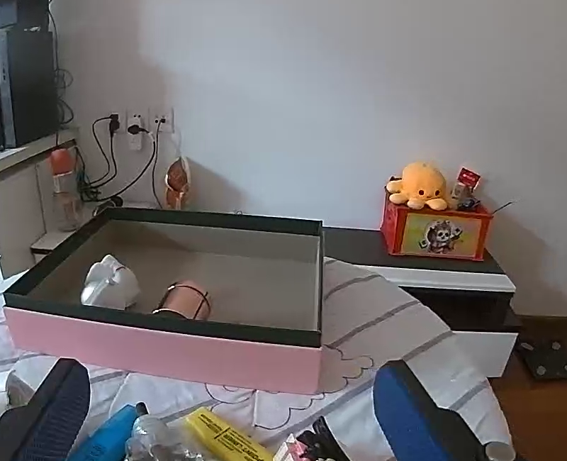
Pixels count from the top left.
I'd like to know which is nearer the camera: the yellow highlighter @ (245, 458) or the pink cylinder @ (186, 300). Answer in a sentence. The yellow highlighter @ (245, 458) and the pink cylinder @ (186, 300) differ in depth, and the closer of them is the yellow highlighter.
Looking at this photo, is the pink box @ (167, 348) farther from the camera than the white figurine @ (110, 286)? Nope
Distance of the pink cylinder @ (186, 300) relative to the pink box @ (167, 348)? Answer in a sentence. Measured in 3D, the distance from the pink box @ (167, 348) to the pink cylinder @ (186, 300) is 0.05 m.
How far away does the spot at (519, 86) sit from the point where this was shot? Answer in a sentence. The distance between the lens and the spot at (519, 86) is 1.30 m.
If I drew a straight line from the spot at (422, 220) to the yellow highlighter @ (245, 458), how long would it be? Answer in a sentence. The real-world distance between the spot at (422, 220) and the yellow highlighter @ (245, 458) is approximately 1.13 m.
